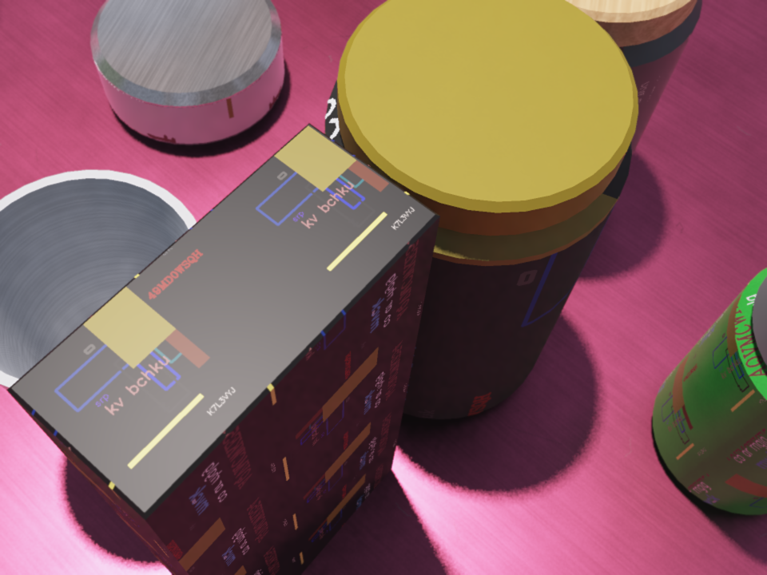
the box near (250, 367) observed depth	163 mm.
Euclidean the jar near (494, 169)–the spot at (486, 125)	14 mm.
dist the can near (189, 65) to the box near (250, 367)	255 mm.
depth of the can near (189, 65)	384 mm.
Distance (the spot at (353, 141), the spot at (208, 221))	65 mm.
